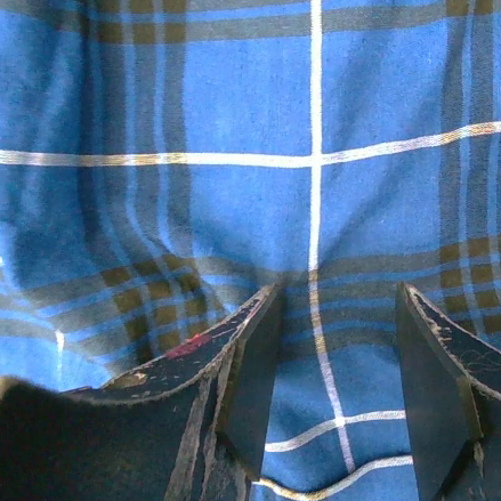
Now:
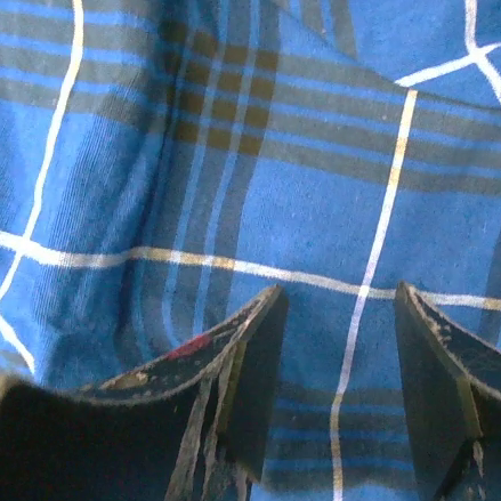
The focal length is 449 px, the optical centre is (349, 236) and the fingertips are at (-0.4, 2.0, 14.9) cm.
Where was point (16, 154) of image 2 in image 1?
out of view
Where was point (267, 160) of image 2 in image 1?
[195, 43]
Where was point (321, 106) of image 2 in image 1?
out of view
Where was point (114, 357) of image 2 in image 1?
[89, 261]
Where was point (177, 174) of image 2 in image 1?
[112, 78]
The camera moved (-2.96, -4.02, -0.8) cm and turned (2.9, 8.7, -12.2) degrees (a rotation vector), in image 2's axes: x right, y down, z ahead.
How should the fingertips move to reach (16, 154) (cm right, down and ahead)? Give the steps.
Match in image 1: out of view, so can't triangulate
Depth by eye ≈ 12.9 cm
Right of the camera = (x - centre x) * depth / focal length = (16 - 349) * 12.9 / 449 = -9.6 cm
Down from the camera = (y - centre y) * depth / focal length = (154 - 236) * 12.9 / 449 = -2.4 cm
Offset = (right, down, depth) - fingertips = (-9.6, -2.4, 12.9) - (-0.4, 2.0, 14.9) = (-9.2, -4.4, -2.0) cm
Between the fingers? no
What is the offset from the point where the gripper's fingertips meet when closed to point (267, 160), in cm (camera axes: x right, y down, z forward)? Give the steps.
Match in image 1: (195, 43)
Lens distortion: small
Without the rotation = (195, 43) rotated by (-2.9, -8.7, 12.2) degrees = (164, 23)
Disparity in y = 23 - 160 = -137 px
Pixels from centre = 23 - 236 = -213 px
Depth = (focal length * move down - pixels from centre * move ahead) / disparity = (449 * (-4.02) - (-213) * (-0.8)) / (-137) = (-1804.98 - 170.4) / (-137) = -1975.38 / (-137) = 14.4 cm
Right of the camera = (x - centre x) * depth / focal length = (267 - 349) * 14.4 / 449 = -2.6 cm
Down from the camera = (y - centre y) * depth / focal length = (160 - 236) * 14.4 / 449 = -2.4 cm
Offset = (right, down, depth) - fingertips = (-2.6, -2.4, 14.4) - (-0.4, 2.0, 14.9) = (-2.2, -4.4, -0.5) cm
Between the fingers? no
